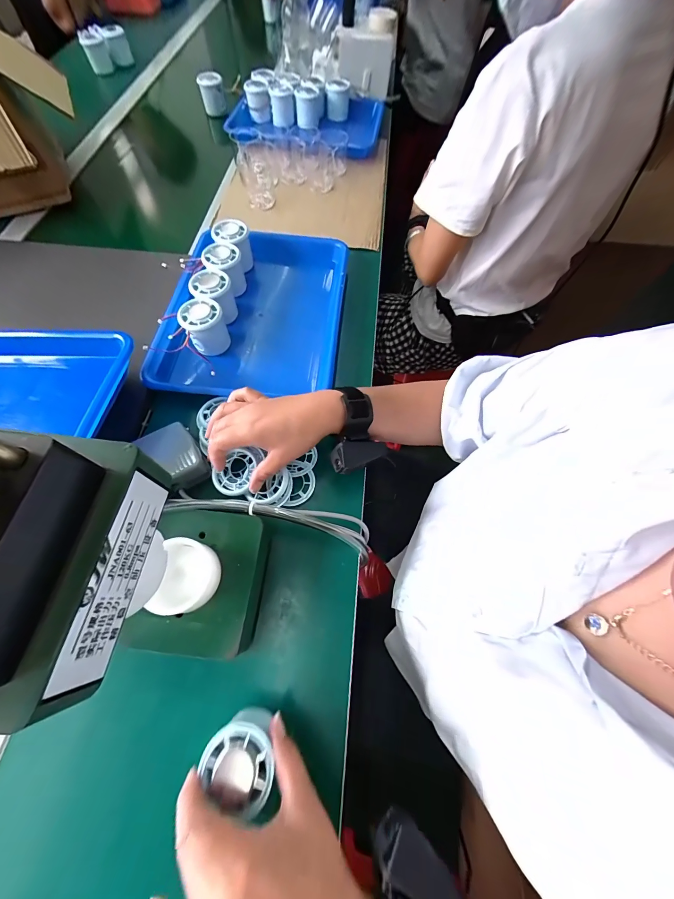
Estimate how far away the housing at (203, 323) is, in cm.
44.3
